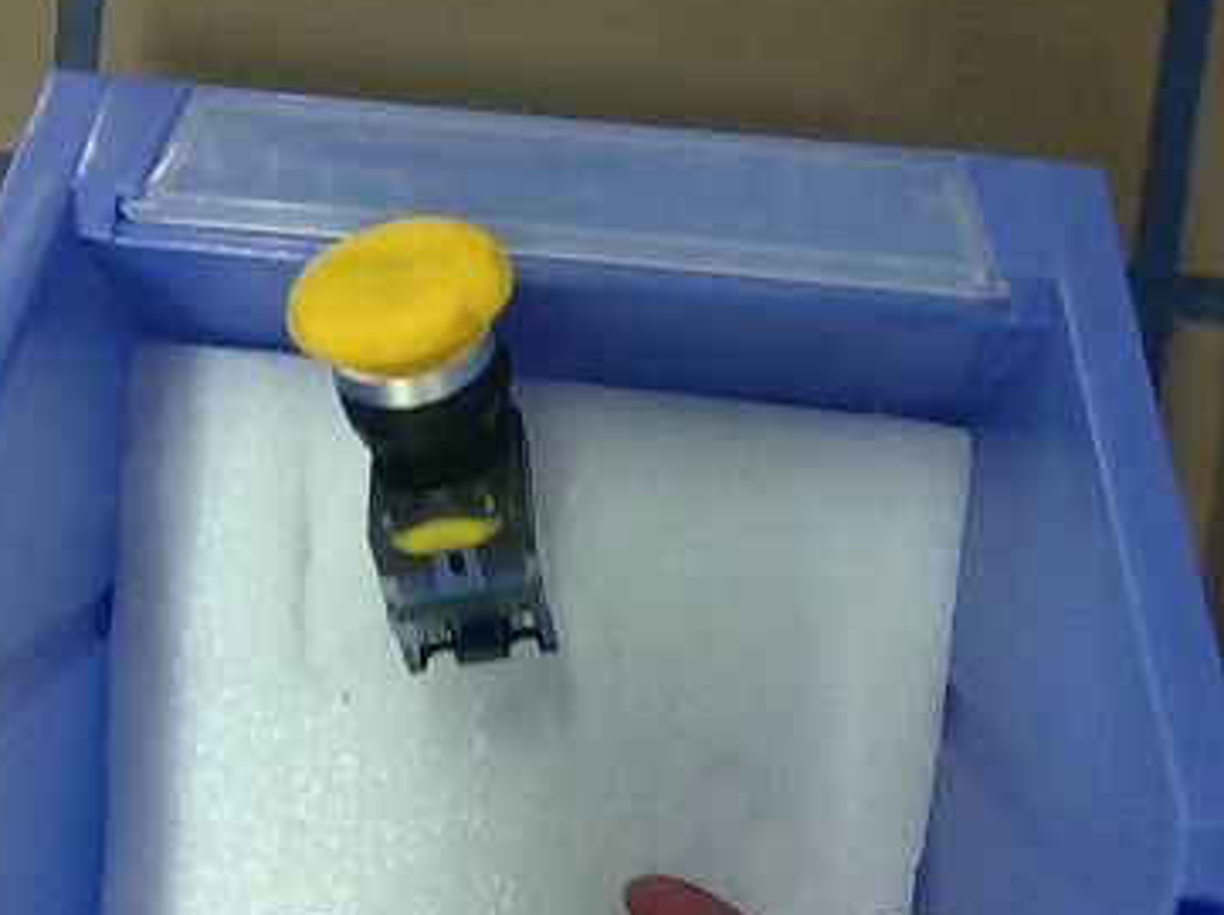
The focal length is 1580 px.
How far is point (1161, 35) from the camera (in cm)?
33.0
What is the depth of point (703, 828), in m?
0.334
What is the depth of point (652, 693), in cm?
33.1
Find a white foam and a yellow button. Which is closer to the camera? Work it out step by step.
White foam: pixel (727, 726), depth ≈ 33.1 cm
Yellow button: pixel (395, 303), depth ≈ 24.6 cm
Compare the depths: 24.6 < 33.1
Closer: yellow button
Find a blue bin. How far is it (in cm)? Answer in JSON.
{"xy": [917, 286], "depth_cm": 27.0}
